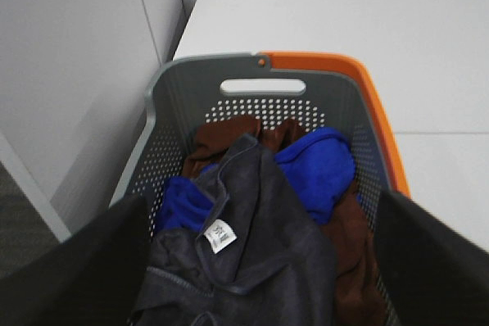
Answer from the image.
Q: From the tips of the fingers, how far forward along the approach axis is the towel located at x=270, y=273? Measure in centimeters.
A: around 19.3 cm
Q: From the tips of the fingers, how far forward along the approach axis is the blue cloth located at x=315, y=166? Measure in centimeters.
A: around 34.1 cm
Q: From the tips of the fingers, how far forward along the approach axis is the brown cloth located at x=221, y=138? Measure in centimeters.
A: around 40.9 cm
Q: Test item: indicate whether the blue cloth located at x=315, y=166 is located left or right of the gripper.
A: right
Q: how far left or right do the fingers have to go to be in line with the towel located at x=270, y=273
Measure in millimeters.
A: 12 mm to the right
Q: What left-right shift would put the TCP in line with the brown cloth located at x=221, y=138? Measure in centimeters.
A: 4.8 cm to the left
